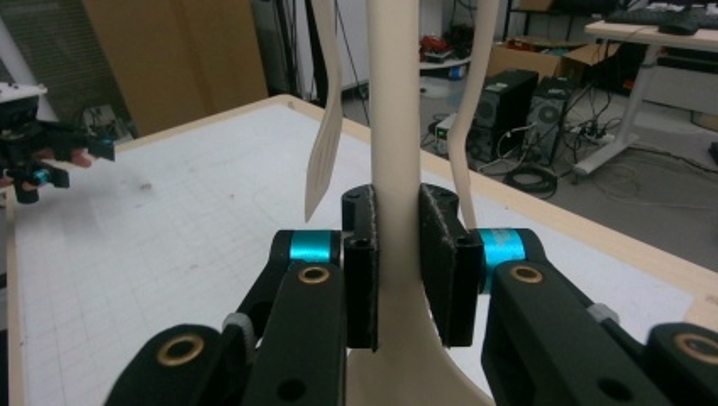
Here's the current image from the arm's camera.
<question>Of the handle located at 393,102 and the spot at 490,97, is the latter farther from the camera?
A) No
B) Yes</question>
<answer>B) Yes</answer>
<question>What is the distance between the camera and the spot at 29,247?
A) 474 mm
B) 270 mm</question>
<answer>A) 474 mm</answer>
<question>Need to know how much deeper the spot at 160,247 is than the spot at 461,129.
A) 99 mm
B) 187 mm</question>
<answer>B) 187 mm</answer>
<question>Of the spot at 430,168 and the spot at 414,244, which is a longer way from the camera?
A) the spot at 414,244
B) the spot at 430,168</question>
<answer>B) the spot at 430,168</answer>
<question>Under 600 mm from the camera, the spot at 24,271?
A) No
B) Yes</question>
<answer>B) Yes</answer>
